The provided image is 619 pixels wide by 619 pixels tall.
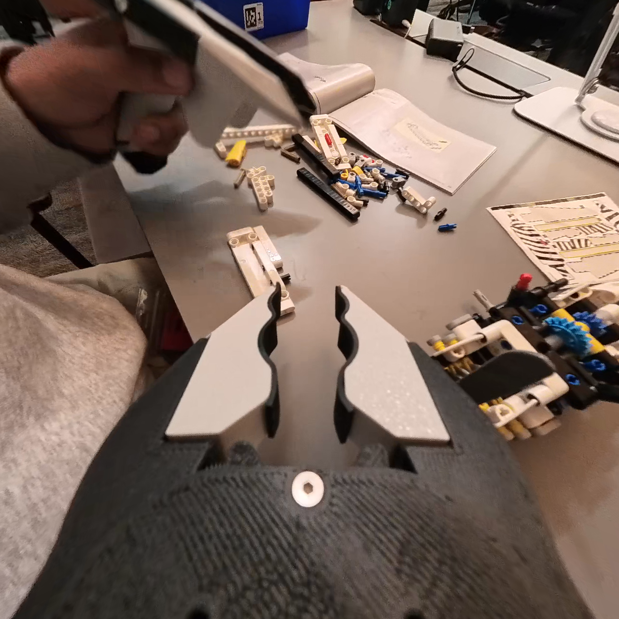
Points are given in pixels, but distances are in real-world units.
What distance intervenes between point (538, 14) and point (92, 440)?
7.248 feet

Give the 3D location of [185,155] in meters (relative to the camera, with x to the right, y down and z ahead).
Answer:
(-0.135, -0.167, 0.282)

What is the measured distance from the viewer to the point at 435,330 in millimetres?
190

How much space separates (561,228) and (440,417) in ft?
0.995

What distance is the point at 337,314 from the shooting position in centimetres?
13.2

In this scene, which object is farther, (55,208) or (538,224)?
(55,208)

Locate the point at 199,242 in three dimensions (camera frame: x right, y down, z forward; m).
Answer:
(-0.093, -0.057, 0.221)

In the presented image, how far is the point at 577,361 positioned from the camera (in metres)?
0.121

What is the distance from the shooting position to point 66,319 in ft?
0.601

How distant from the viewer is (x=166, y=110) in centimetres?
18.9

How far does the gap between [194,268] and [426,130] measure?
335 mm

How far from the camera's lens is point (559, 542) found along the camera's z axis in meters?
0.132

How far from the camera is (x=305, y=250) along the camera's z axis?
0.732 feet

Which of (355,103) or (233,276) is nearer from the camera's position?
(233,276)

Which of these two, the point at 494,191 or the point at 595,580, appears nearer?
the point at 595,580

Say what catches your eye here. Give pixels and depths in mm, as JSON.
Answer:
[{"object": "long black beam", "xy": [328, 197], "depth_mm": 255}, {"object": "sticker sheet", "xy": [569, 234], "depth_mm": 250}, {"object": "instruction booklet", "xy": [412, 134], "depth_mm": 324}, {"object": "flat white assembly", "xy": [254, 258], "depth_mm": 214}, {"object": "partly built model", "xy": [519, 351], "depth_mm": 77}]

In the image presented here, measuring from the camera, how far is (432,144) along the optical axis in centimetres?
31.9

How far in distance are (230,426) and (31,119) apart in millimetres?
246
